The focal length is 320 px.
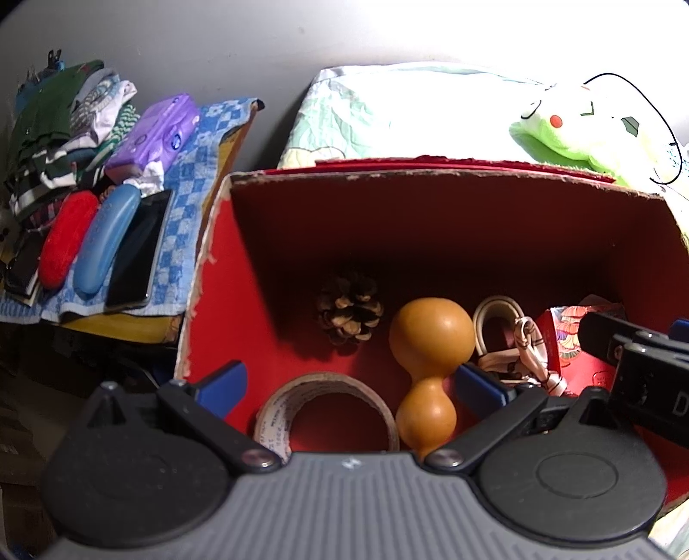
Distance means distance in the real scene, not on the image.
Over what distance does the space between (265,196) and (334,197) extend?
0.04 metres

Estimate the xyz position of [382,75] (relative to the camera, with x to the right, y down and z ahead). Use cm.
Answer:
(4.4, -33.8, 43.2)

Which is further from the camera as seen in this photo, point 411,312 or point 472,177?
point 411,312

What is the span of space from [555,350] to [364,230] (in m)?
0.16

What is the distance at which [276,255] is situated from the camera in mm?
228

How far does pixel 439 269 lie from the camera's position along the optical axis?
0.24m

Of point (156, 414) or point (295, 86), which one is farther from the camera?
point (295, 86)

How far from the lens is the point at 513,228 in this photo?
7.55 inches

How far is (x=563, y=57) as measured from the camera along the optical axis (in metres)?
0.37

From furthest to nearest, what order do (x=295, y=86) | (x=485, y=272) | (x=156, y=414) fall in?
(x=295, y=86) > (x=485, y=272) > (x=156, y=414)

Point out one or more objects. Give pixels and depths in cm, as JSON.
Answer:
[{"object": "checkered cloth", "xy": [190, 202], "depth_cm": 36.1}, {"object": "red box", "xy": [224, 275], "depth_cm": 16.1}]

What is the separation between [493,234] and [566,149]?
23.2 centimetres

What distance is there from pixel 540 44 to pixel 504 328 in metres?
0.52

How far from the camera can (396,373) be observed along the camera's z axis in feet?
0.77

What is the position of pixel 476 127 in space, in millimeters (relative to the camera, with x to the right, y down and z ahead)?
(162, -210, 365)

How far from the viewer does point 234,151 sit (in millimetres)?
418

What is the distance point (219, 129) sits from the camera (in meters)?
0.43

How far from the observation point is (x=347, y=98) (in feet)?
1.34
